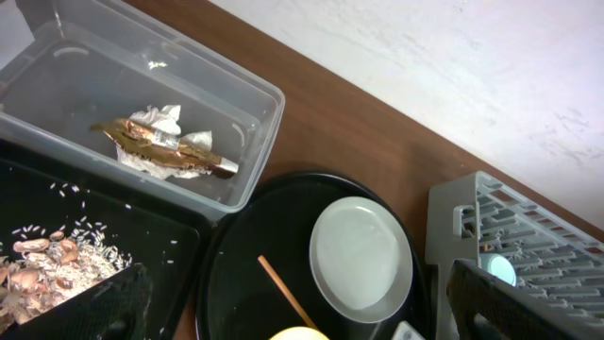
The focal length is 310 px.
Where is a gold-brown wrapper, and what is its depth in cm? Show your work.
Pixel: (143, 142)
Edge pixels: (157, 164), (169, 134)
Apparent span = sqrt((169 - 157)^2 + (164 - 134)^2) = 32 px
Actual span ≈ 3.9 cm
Distance = focal length * actual span / apparent span = 310 * 3.9 / 32 = 37.8 cm
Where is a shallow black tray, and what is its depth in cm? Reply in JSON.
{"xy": [243, 308], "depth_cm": 39.5}
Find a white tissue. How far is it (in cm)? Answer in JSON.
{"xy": [160, 119], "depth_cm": 38.2}
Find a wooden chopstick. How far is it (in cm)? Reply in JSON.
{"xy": [262, 261], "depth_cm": 42.5}
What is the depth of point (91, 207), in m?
0.356
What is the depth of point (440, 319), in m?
0.479
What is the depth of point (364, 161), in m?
0.576
